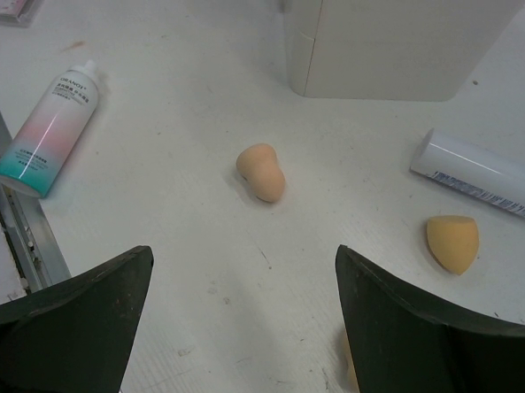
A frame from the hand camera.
Q: Suppose a sheet of paper hides the photo's left half. Would most of the tan egg-shaped sponge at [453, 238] be hidden?
A: no
Q: Which way, right or left, should a helper shove the white tube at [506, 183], as seen by the camera, so the gap between it and the gripper shrinks?
A: left
